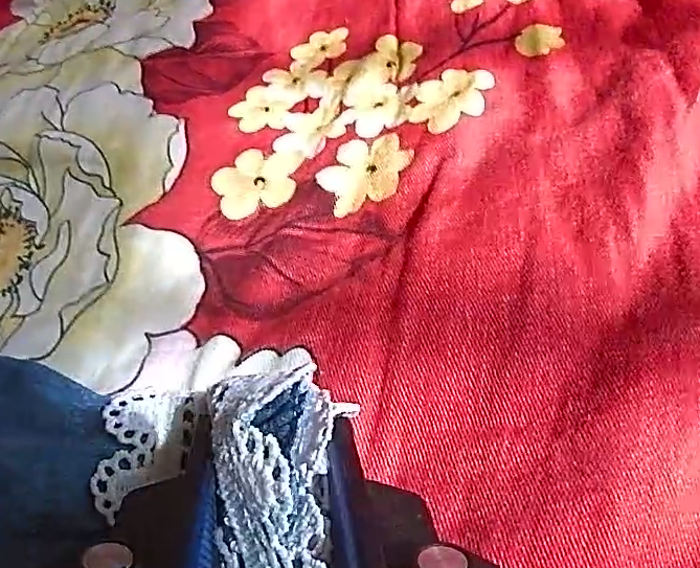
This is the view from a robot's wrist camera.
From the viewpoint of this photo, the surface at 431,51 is 0.207 m away.
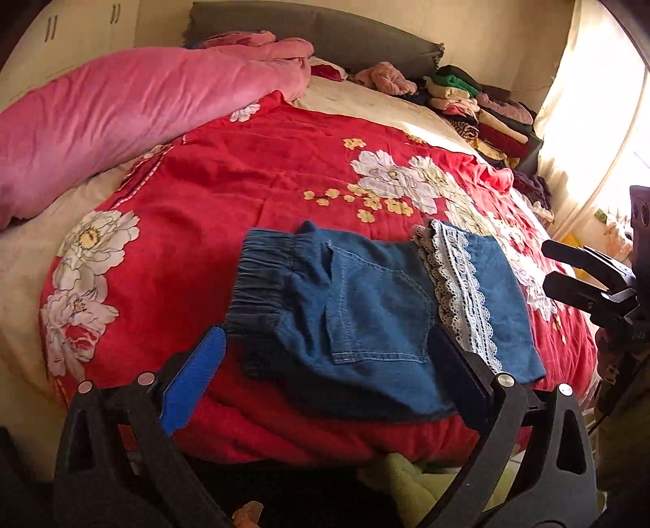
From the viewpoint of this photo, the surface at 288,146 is 0.357 m away.
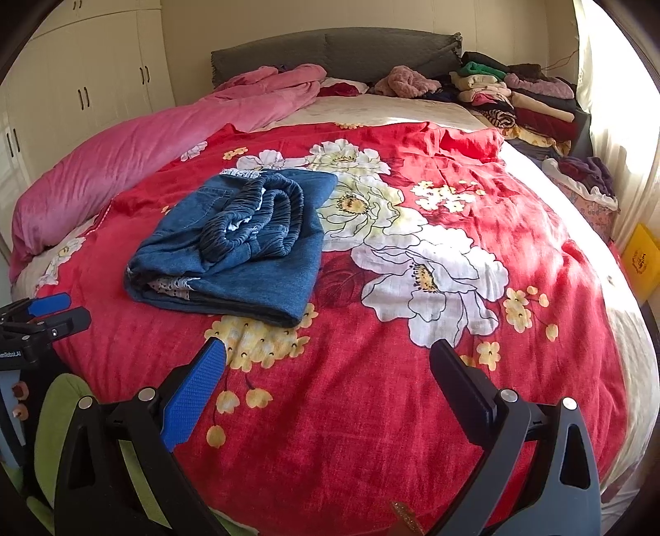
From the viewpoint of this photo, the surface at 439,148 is 0.441 m away.
